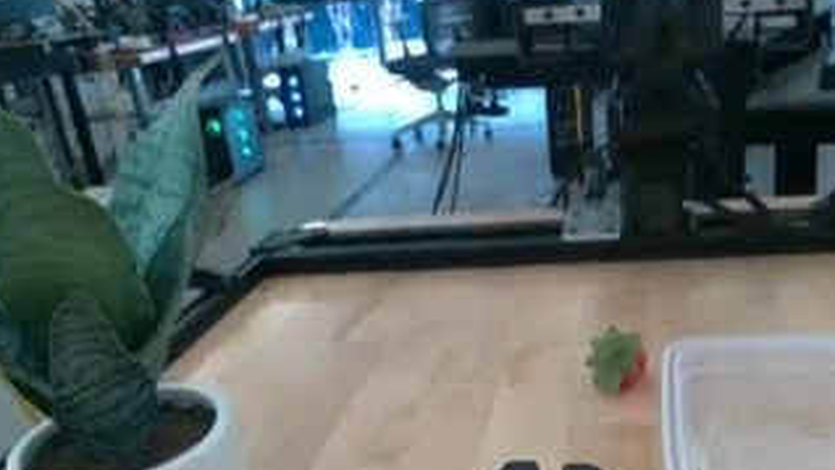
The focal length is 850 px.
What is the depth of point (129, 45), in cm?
450.7
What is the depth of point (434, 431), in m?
0.515
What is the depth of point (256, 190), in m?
4.636
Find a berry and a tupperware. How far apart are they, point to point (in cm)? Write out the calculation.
Berry: pixel (615, 358), depth ≈ 53.1 cm
Tupperware: pixel (828, 458), depth ≈ 43.7 cm
Gap across the image ≈ 10.8 cm
Depth gap = 53.1 - 43.7 = 9.4 cm
Total distance = sqrt(gap across the image^2 + depth gap^2) = sqrt(10.8^2 + 9.4^2) = 14.3 cm
